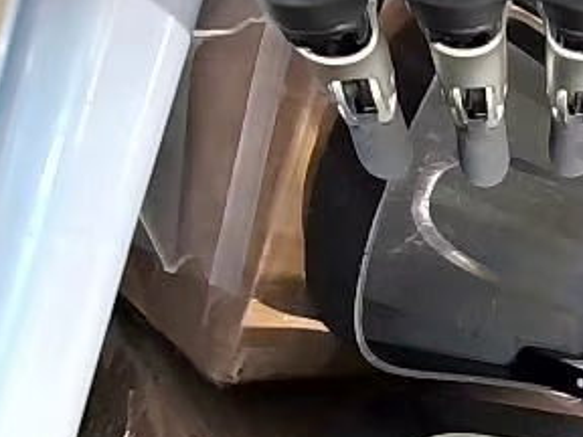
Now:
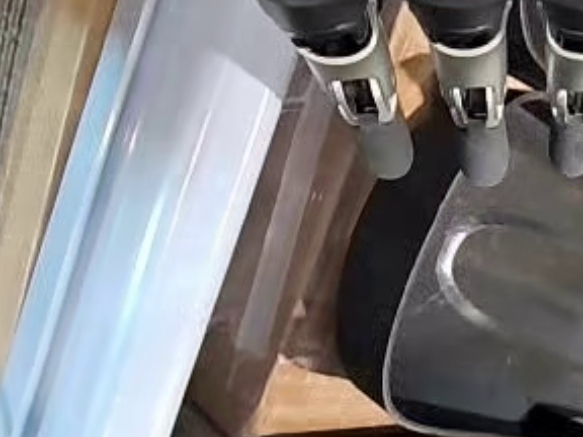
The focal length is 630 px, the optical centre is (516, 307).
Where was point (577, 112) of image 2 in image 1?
on the gripper
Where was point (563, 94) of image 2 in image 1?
on the gripper
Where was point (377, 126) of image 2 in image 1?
on the gripper
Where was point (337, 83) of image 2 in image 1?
on the gripper
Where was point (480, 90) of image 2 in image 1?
on the gripper
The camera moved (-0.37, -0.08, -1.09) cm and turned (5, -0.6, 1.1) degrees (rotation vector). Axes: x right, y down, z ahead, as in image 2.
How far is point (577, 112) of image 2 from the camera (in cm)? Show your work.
Match in image 1: it moves with the camera, so can't triangulate
Depth by eye ≈ 16.6 cm
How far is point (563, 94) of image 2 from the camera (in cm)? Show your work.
Match in image 1: it moves with the camera, so can't triangulate
Depth by eye ≈ 16.0 cm
